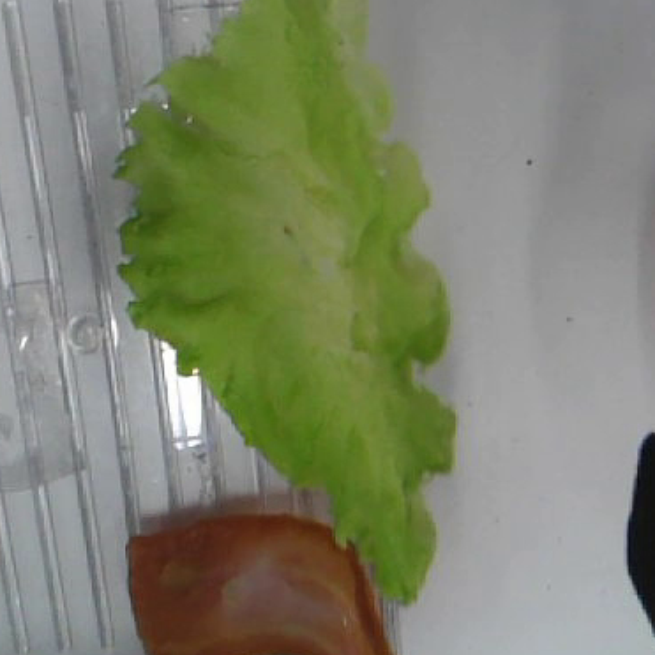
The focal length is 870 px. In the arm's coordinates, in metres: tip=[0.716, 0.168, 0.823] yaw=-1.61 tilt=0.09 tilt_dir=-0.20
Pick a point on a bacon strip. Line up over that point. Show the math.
Bacon strip: at (251, 585)
Spot straight below the gripper: (299, 342)
Offset right in the picture: about -0.009 m
Offset up in the picture: about -0.070 m
Picture right, in the arm's axes = (cos(yaw), sin(yaw)) = (cos(-1.61), sin(-1.61)) = (-0.039, -0.999)
Picture up, in the arm's axes = (-sin(yaw), cos(yaw)) = (0.999, -0.039)
Move = offset right * picture right + offset up * picture up = -0.009 * (-0.039, -0.999) + (-0.070) * (0.999, -0.039) = (-0.070, 0.012) m
Target = tip + move = (0.716, 0.168) + (-0.070, 0.012) = (0.646, 0.180) m
Distance to move = sqrt((-0.070)^2 + 0.012^2) = 0.071 m
Lined up already (within 0.02 m)? 0.071 >= 0.02, so no
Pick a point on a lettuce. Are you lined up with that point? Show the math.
Lettuce: at (274, 267)
Spot straight below the gripper: (299, 342)
Offset right in the picture: about -0.006 m
Offset up in the picture: about 0.014 m
Picture right, in the arm's axes = (cos(yaw), sin(yaw)) = (cos(-1.61), sin(-1.61)) = (-0.039, -0.999)
Picture up, in the arm's axes = (-sin(yaw), cos(yaw)) = (0.999, -0.039)
Move = offset right * picture right + offset up * picture up = -0.006 * (-0.039, -0.999) + 0.014 * (0.999, -0.039) = (0.014, 0.005) m
Target = tip + move = (0.716, 0.168) + (0.014, 0.005) = (0.730, 0.173) m
Distance to move = sqrt(0.014^2 + 0.005^2) = 0.015 m
Lined up (within 0.02 m)? 0.015 < 0.02, so yes
